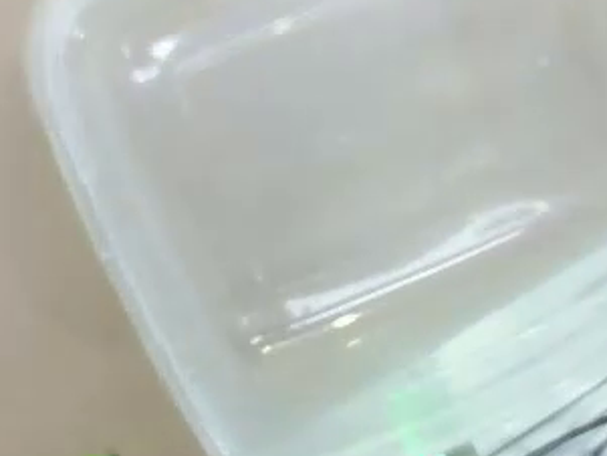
Relative to the camera, the surface at (337,382) sits at a depth of 39 centimetres.
Measured from the camera, the surface at (166,204) is 34 centimetres away.
The surface at (53,400) sits 33 centimetres from the camera.
The distance between the lens and the surface at (301,162) is 37 centimetres.
Measured from the camera, the surface at (188,156) is 35 centimetres away.
Along the camera's viewing axis, the surface at (182,374) is 35 centimetres out.
